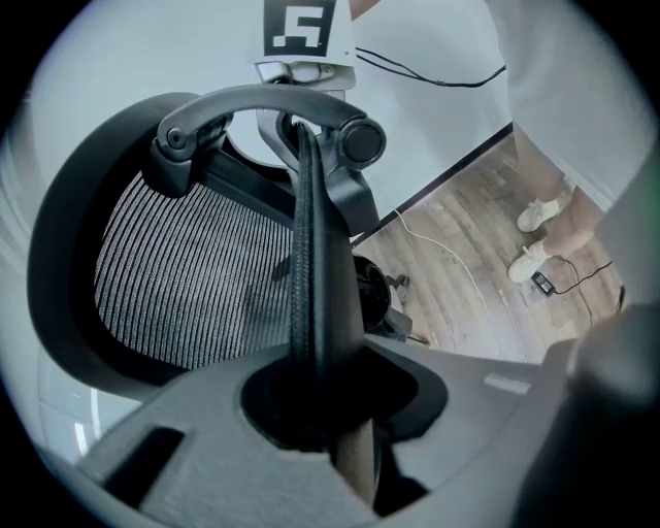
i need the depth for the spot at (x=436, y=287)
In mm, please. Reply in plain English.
The range from the camera to the spot at (x=436, y=287) is 814 mm.
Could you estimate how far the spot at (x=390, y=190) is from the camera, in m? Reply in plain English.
The spot at (x=390, y=190) lies at roughly 0.899 m from the camera.
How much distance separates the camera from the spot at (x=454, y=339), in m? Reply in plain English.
The distance between the lens and the spot at (x=454, y=339) is 0.667 m.
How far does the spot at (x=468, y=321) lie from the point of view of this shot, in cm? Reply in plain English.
The distance between the lens and the spot at (x=468, y=321) is 63.7 cm.
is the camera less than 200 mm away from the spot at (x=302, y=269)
yes
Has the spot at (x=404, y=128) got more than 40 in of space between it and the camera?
no
